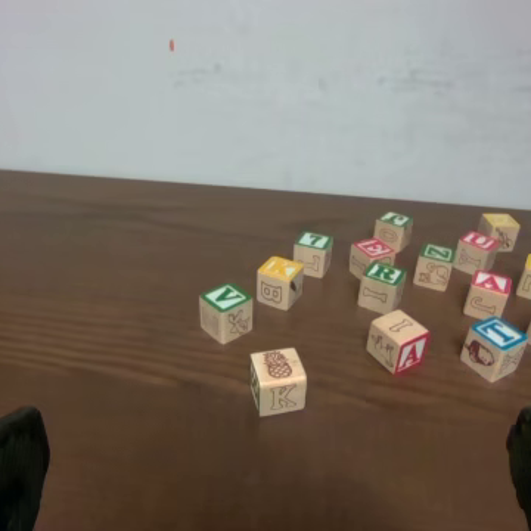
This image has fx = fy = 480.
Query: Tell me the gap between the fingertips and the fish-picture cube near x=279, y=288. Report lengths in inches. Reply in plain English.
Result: Roughly 11.7 inches.
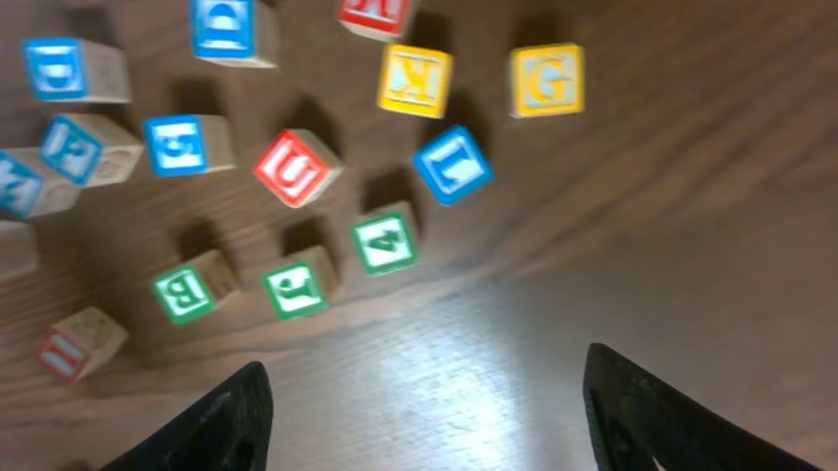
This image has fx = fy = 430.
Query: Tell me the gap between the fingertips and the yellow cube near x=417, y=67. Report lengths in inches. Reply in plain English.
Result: Roughly 6.2 inches.
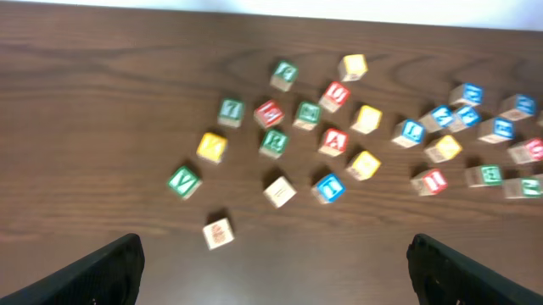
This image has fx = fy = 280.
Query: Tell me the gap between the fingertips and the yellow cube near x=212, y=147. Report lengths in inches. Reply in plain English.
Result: Roughly 11.6 inches.
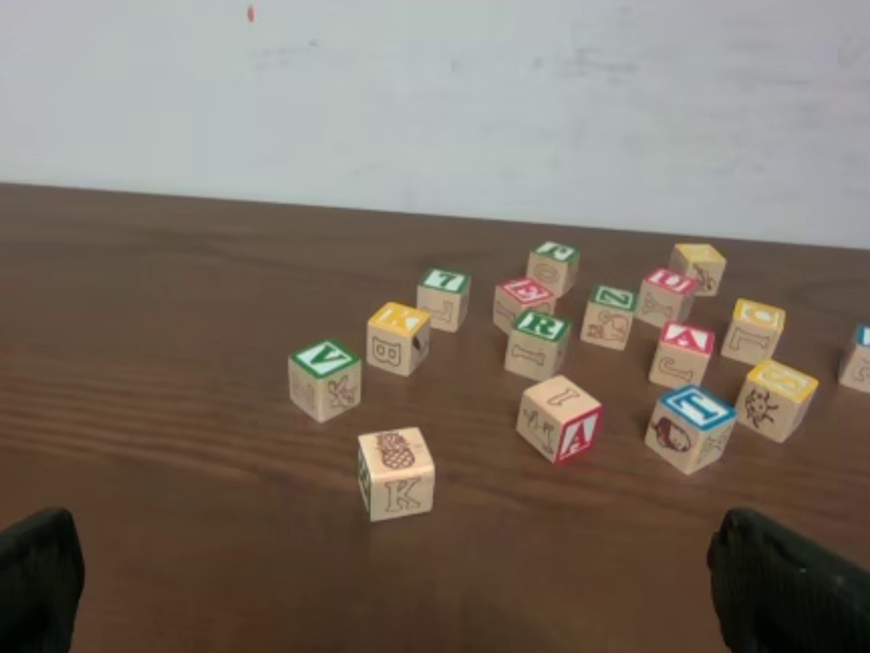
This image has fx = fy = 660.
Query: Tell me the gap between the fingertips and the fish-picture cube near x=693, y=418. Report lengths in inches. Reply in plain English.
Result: Roughly 11.1 inches.
